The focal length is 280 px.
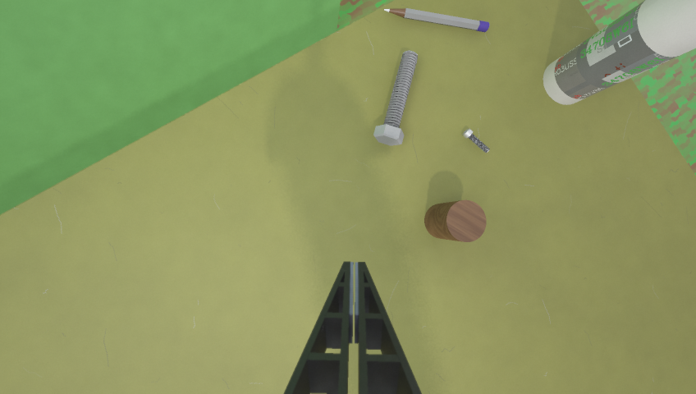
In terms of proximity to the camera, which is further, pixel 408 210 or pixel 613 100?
pixel 613 100

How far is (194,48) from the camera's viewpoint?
0.655 meters

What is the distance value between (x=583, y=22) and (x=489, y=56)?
12.7 cm

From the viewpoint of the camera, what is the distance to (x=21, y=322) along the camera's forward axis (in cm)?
23.3

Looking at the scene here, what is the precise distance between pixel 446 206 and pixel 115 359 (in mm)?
310

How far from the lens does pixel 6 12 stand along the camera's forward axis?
0.401 m

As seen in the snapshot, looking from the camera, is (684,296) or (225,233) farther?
(684,296)

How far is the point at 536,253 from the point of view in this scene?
291 mm

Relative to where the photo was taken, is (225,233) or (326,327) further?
(225,233)

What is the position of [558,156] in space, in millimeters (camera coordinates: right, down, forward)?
(226, -44, 303)

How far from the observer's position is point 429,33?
0.978ft

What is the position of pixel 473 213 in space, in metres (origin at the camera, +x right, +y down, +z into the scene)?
(0.105, 0.014, 0.236)

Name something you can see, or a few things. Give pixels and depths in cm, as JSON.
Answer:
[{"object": "pencil", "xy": [441, 19], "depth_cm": 29.2}, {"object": "bottle", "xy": [623, 49], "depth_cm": 23.2}, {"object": "bolt", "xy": [397, 102], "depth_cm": 26.6}, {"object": "cylinder", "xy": [455, 221], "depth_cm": 23.4}]

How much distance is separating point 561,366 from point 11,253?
51.4 cm

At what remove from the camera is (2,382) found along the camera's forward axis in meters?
0.228

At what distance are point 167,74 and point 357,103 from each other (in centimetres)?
62.5

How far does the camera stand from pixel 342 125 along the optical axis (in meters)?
0.278

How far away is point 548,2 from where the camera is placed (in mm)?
319
